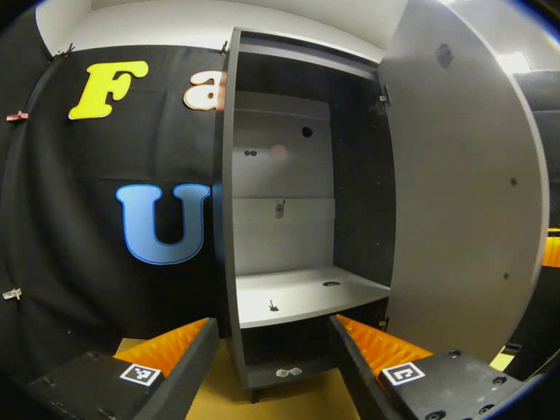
What's the camera depth reading for point [195, 233]?
A. 75 centimetres
B. 35 centimetres
A.
What's the camera depth reading for point [271, 375]?
A. 41 centimetres
B. 86 centimetres
C. 181 centimetres
A.
What's the camera depth reading for point [406, 186]?
A. 69 centimetres
B. 172 centimetres
C. 109 centimetres
D. 43 centimetres
D.
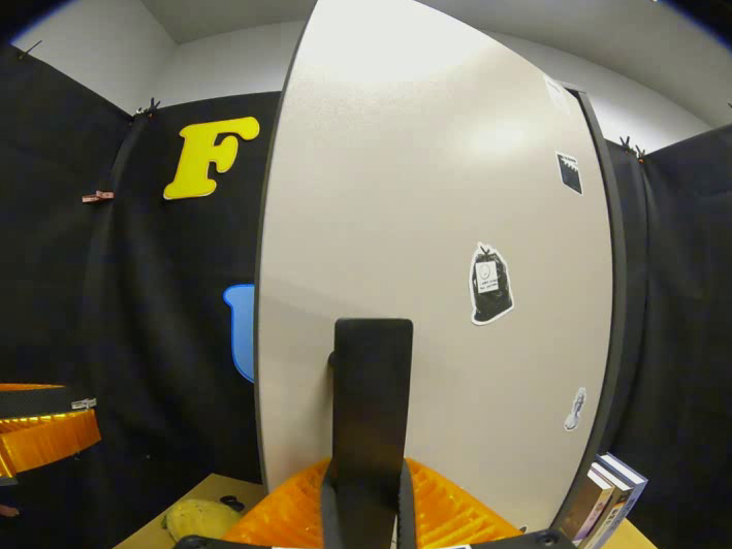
What's the camera depth reading for point [384, 508]?
A. 18 centimetres
B. 11 centimetres
B.
What's the camera depth reading for point [573, 238]?
A. 25 centimetres
B. 51 centimetres
A.
What's the camera depth reading for point [232, 430]?
A. 104 centimetres
B. 73 centimetres
B.
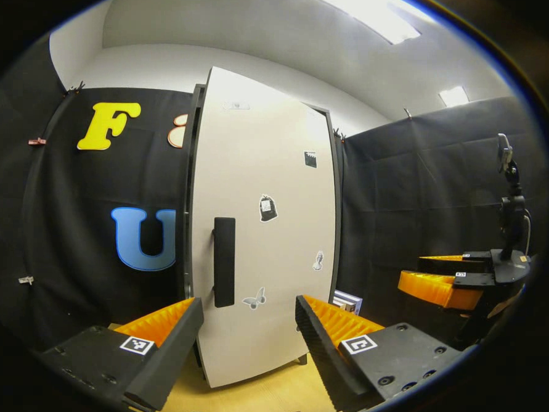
What's the camera depth reading for point [345, 128]?
A. 94 centimetres
B. 167 centimetres
B.
What's the camera depth reading for point [168, 276]?
A. 70 centimetres
B. 155 centimetres
C. 104 centimetres
A.
What's the camera depth reading for point [107, 158]?
A. 94 centimetres
B. 60 centimetres
C. 39 centimetres
B.
